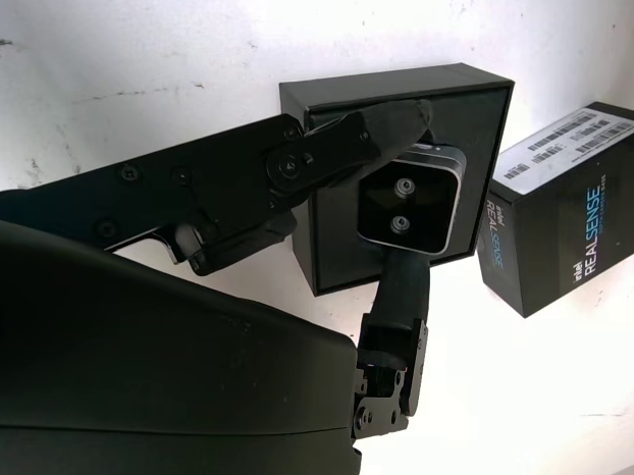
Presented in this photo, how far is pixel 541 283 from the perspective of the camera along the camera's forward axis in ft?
0.752

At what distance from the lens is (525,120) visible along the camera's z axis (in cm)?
21.7

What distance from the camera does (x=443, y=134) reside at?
0.524ft

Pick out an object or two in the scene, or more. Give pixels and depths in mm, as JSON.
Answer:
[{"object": "lid", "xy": [479, 145], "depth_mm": 168}]

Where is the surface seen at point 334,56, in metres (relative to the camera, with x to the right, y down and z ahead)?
(0.008, -0.076, 0.168)

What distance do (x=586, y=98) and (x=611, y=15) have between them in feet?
0.134

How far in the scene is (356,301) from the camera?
0.238 metres

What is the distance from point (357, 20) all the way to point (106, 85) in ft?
0.333

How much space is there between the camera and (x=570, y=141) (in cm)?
20.7

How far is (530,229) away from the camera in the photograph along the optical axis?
0.204 m

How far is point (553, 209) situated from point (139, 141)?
19.8 centimetres

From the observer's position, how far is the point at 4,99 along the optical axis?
142 mm

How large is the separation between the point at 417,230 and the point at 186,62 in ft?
0.366

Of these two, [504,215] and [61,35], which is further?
[504,215]

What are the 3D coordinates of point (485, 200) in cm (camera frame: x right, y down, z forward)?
(7.9, -1.7, 18.5)

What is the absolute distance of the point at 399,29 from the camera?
0.561 ft

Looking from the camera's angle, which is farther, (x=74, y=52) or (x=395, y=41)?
(x=395, y=41)

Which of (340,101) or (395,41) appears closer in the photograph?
(340,101)
